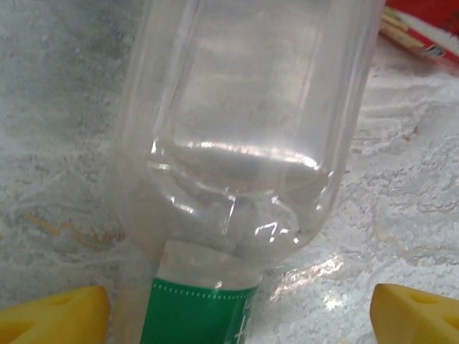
Which direction, left or right, aligns the end effector with the green label at 193,320?
Answer:
left
